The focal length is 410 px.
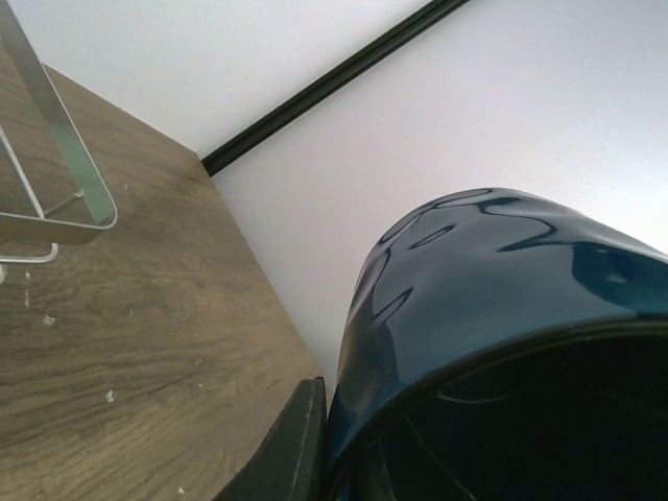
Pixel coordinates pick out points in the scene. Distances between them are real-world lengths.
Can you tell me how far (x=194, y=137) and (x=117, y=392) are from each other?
0.571 m

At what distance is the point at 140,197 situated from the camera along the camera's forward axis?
1.621 feet

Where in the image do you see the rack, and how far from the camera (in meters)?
[63,146], 0.215 meters

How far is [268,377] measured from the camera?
525 millimetres

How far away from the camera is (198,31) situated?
0.546 meters

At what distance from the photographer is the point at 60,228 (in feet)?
0.542

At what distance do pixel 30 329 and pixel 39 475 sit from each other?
91mm

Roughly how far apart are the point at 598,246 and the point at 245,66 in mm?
684

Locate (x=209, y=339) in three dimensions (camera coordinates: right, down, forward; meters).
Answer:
(-0.142, 0.094, 0.448)

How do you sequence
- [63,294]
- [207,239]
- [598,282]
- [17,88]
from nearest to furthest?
[598,282] → [63,294] → [17,88] → [207,239]

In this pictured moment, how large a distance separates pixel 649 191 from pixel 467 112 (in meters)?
0.336

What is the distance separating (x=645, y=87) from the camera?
2.291ft

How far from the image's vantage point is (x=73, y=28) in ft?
1.497

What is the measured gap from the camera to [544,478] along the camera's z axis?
122 mm

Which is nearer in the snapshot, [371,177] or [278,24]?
[278,24]

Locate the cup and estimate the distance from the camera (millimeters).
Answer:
(491, 282), 67 millimeters

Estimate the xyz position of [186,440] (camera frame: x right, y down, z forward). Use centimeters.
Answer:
(-12.2, 15.0, 32.7)

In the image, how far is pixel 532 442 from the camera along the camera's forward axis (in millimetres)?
130

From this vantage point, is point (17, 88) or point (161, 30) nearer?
point (17, 88)
